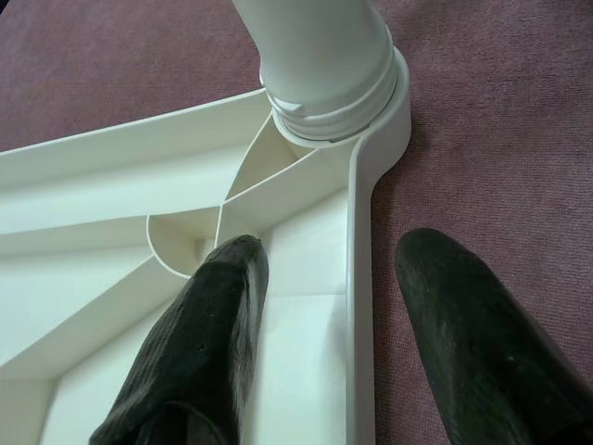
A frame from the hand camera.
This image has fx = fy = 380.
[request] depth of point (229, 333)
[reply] 6.1cm.
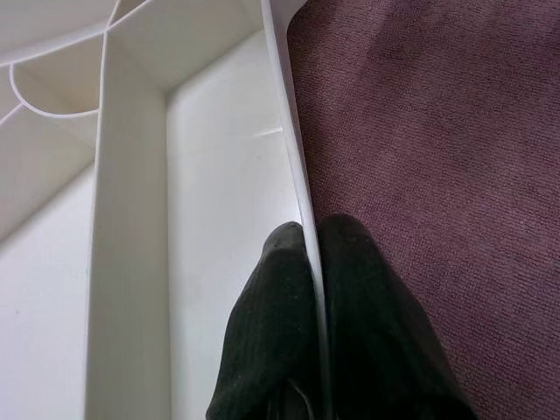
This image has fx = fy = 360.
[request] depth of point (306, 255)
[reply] 7.4cm.
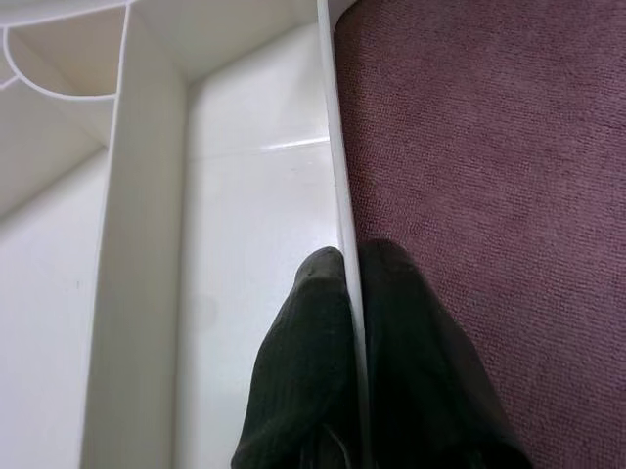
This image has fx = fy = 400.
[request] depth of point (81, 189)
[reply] 16.9cm.
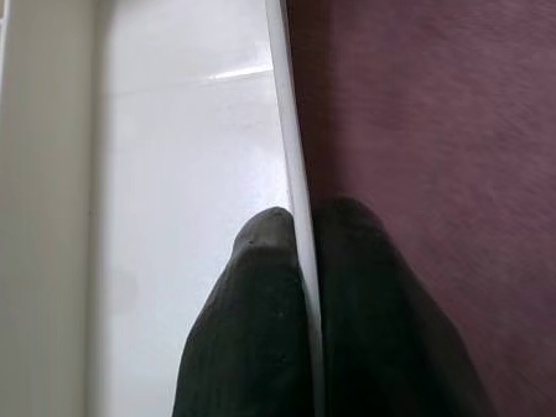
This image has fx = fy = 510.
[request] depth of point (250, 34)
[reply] 15.4cm.
